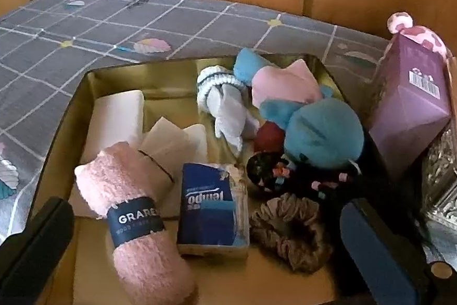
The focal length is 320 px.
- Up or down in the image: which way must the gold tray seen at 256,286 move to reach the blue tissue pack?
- Up.
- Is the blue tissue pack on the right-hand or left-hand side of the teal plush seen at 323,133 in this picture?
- Left.
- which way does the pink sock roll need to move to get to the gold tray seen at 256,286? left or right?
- Right.
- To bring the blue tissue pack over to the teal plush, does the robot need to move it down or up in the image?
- Up.
